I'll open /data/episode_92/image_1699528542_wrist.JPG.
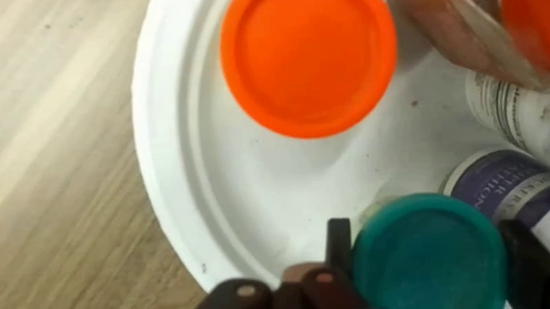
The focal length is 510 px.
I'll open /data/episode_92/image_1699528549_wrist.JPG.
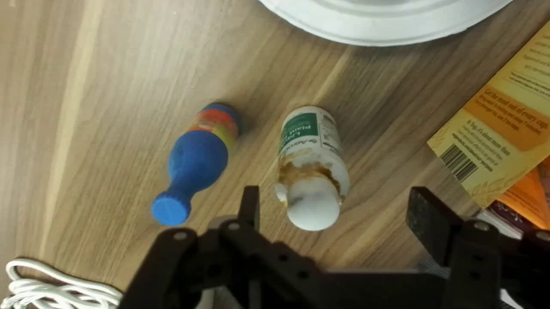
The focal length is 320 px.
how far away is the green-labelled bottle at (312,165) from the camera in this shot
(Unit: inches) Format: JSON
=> {"result_in": 6.5}
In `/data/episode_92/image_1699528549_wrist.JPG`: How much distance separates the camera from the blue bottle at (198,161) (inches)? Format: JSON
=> {"result_in": 6.7}
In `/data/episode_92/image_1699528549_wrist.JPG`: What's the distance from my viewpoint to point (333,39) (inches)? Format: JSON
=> {"result_in": 7.4}
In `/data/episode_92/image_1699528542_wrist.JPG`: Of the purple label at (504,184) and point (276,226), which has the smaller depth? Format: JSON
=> {"result": "purple label at (504,184)"}
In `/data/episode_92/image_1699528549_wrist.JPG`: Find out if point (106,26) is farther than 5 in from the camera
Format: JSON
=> {"result": true}
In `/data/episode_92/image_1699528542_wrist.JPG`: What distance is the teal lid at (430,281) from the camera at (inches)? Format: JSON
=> {"result_in": 6.1}
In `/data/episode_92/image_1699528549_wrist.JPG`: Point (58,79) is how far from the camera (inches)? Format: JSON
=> {"result_in": 9.2}
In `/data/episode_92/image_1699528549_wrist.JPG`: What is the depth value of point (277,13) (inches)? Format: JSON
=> {"result_in": 7.2}
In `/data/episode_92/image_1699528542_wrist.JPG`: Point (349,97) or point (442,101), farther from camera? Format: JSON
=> {"result": "point (442,101)"}
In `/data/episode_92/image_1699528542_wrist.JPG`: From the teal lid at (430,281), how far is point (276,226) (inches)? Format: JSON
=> {"result_in": 3.3}
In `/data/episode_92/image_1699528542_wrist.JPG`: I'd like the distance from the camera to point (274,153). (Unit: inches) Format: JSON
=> {"result_in": 8.4}
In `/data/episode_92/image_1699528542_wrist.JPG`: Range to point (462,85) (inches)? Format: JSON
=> {"result_in": 8.1}
